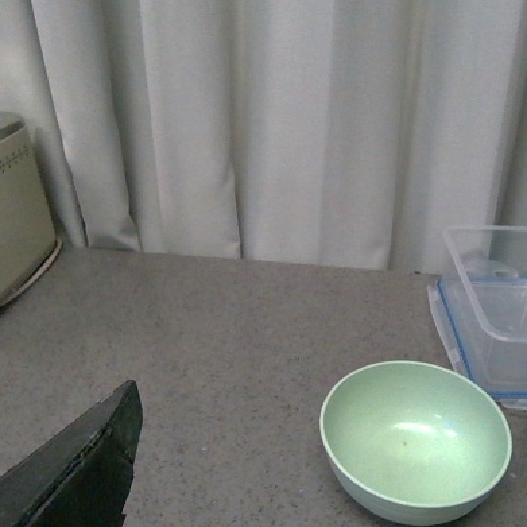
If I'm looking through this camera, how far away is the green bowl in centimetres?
43.1 centimetres
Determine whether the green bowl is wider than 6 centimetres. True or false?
True
